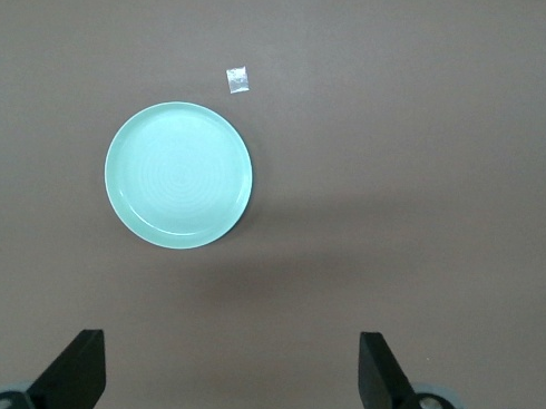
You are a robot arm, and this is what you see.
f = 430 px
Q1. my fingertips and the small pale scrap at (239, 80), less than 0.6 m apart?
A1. yes

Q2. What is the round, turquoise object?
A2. A plate

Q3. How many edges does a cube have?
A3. Twelve

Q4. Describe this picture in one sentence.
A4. A round turquoise plate and a small shiny silver square lie on a plain grey-brown surface, with two dark gripper fingers showing at the bottom edge.

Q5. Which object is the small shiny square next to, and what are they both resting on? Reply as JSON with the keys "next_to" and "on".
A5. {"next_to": "plate", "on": "grey-brown surface"}

